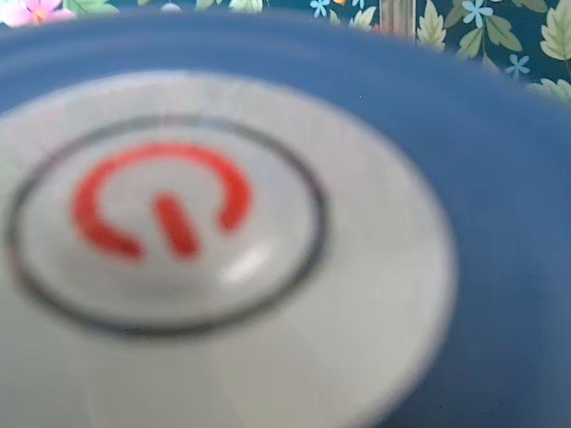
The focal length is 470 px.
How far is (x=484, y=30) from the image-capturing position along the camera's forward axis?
2.284ft

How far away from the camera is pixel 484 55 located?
70.6cm

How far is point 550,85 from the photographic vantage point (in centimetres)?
66.2

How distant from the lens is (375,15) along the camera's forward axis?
72.2cm

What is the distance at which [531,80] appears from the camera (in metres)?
0.676
